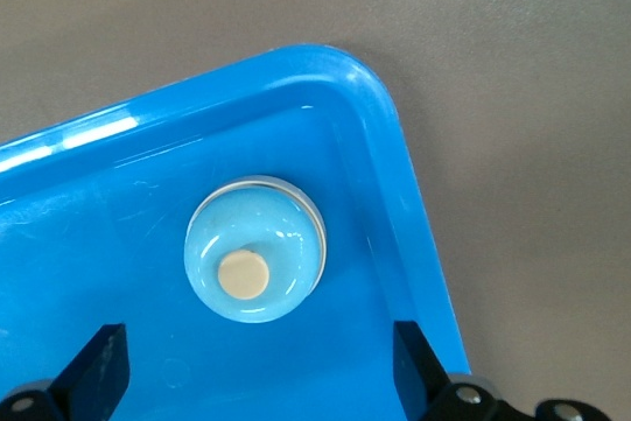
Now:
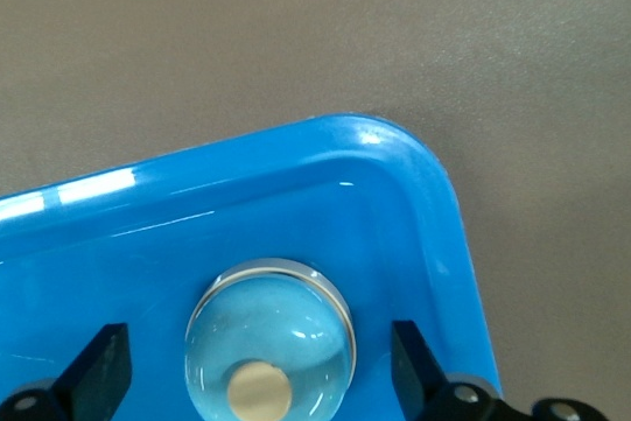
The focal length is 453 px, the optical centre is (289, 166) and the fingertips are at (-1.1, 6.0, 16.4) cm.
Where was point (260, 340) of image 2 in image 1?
[243, 235]
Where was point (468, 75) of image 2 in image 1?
[411, 5]
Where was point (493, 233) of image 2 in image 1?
[438, 142]
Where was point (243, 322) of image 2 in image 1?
[228, 223]
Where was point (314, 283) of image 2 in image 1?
[288, 192]
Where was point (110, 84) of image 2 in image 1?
[103, 36]
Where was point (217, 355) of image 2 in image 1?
[209, 248]
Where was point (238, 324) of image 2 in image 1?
[225, 225]
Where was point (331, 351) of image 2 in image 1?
[304, 247]
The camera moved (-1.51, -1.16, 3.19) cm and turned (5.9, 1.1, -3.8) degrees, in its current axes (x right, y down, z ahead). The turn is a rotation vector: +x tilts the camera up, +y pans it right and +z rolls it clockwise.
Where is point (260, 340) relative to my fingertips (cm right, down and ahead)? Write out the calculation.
In image 1: (243, 235)
Lens distortion: small
Corrected for the turn = (243, 235) rotated by (-5.9, -1.1, 3.8) degrees = (227, 280)
Shift in y = 280 - 340 = -60 px
Pixels from centre = 280 - 166 = 114 px
Depth = (focal length * move down - pixels from centre * move ahead) / shift = (453 * (-1.16) - 114 * 3.19) / (-60) = (-525.48 - 363.66) / (-60) = -889.14 / (-60) = 14.8 cm
Right of the camera = (x - centre x) * depth / focal length = (260 - 289) * 14.8 / 453 = -0.9 cm
Down from the camera = (y - centre y) * depth / focal length = (340 - 166) * 14.8 / 453 = 5.7 cm
From the fingertips = (right, down, depth) - fingertips = (-0.9, 5.7, 14.8) - (-1.1, 6.0, 16.4) = (0.2, -0.3, -1.6) cm
Between the fingers? yes
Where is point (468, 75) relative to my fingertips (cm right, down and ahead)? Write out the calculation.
In image 1: (411, 5)
Lens distortion: small
Corrected for the turn = (411, 5) rotated by (-5.9, -1.1, 3.8) degrees = (407, 64)
Shift in x = 407 - 468 = -61 px
Pixels from centre = 407 - 289 = 118 px
Depth = (focal length * move right - pixels from centre * move ahead) / shift = (453 * (-1.51) - 118 * 3.19) / (-61) = (-684.03 - 376.42) / (-61) = -1060.45 / (-61) = 17.4 cm
Right of the camera = (x - centre x) * depth / focal length = (468 - 289) * 17.4 / 453 = 6.9 cm
Down from the camera = (y - centre y) * depth / focal length = (75 - 166) * 17.4 / 453 = -3.5 cm
From the fingertips = (right, down, depth) - fingertips = (6.9, -3.5, 17.4) - (-1.1, 6.0, 16.4) = (8.0, -9.5, 1.0) cm
Between the fingers? no
